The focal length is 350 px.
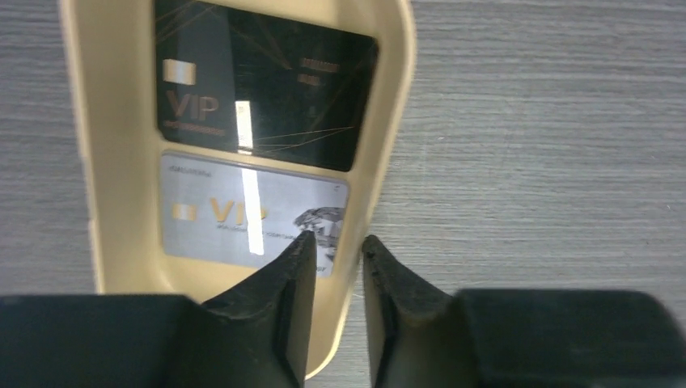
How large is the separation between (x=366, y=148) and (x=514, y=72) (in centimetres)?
7.0

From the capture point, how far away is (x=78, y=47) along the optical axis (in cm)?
11.3

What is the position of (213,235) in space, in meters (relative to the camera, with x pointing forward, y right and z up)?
(0.175, -0.065, -0.020)

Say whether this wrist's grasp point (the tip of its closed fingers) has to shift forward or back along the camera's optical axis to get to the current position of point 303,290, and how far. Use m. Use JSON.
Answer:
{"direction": "back", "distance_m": 0.041}

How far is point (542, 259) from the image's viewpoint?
0.623 ft

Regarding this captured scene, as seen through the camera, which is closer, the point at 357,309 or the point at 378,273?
the point at 378,273

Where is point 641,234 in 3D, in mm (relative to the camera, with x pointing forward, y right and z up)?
(184, 159, -20)

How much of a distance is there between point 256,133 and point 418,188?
8.0 centimetres

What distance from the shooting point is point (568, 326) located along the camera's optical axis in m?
0.032

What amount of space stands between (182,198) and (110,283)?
47 mm

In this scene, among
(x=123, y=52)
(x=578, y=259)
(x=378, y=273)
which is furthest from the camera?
(x=578, y=259)

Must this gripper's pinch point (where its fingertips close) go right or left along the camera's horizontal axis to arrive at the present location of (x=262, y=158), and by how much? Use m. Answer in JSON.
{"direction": "left", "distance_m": 0.034}

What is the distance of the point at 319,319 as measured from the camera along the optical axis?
18.4 cm

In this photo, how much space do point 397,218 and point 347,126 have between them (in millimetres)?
55

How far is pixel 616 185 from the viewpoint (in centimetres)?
17.1

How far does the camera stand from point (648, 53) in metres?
0.144

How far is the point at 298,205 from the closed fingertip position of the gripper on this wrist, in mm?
30

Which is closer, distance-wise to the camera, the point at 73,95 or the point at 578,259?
the point at 73,95

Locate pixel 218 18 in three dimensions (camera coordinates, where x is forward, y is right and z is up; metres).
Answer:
(0.134, -0.048, 0.069)

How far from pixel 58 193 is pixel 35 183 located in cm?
1.1

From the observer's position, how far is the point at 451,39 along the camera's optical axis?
0.141 m

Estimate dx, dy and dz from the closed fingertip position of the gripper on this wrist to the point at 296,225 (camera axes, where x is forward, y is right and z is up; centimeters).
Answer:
(2.3, -2.0, 0.3)

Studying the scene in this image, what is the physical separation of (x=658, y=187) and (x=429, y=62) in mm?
134

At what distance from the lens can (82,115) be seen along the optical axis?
0.397ft

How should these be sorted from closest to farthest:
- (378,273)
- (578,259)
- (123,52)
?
1. (378,273)
2. (123,52)
3. (578,259)

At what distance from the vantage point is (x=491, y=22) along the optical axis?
0.138 meters
